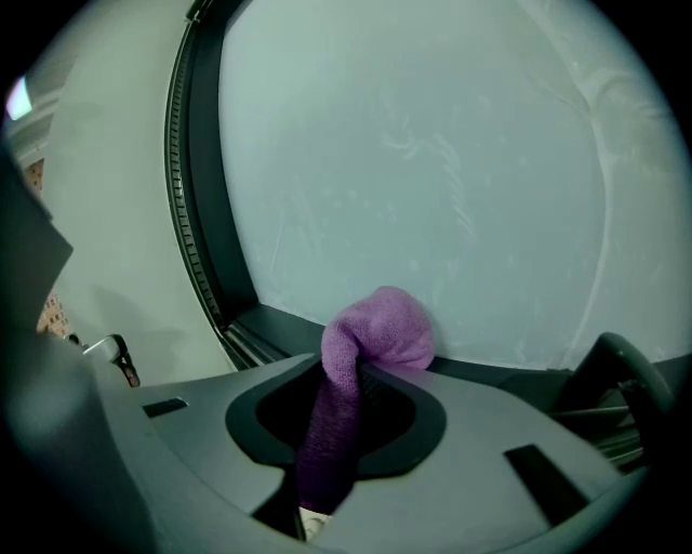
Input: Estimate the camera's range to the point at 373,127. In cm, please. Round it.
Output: From where the picture was taken, the point at 373,127 is about 8 cm away.
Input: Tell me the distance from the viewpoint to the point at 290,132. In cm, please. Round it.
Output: The point at 290,132 appears at a camera distance of 12 cm.
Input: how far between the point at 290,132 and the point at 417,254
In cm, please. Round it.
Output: Between the point at 290,132 and the point at 417,254, the distance is 15 cm.
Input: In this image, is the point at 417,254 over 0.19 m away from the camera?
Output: No.
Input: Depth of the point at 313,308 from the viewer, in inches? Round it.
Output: From the lens, the point at 313,308 is about 7 in away.
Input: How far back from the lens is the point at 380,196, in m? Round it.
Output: The point at 380,196 sits 0.10 m from the camera.
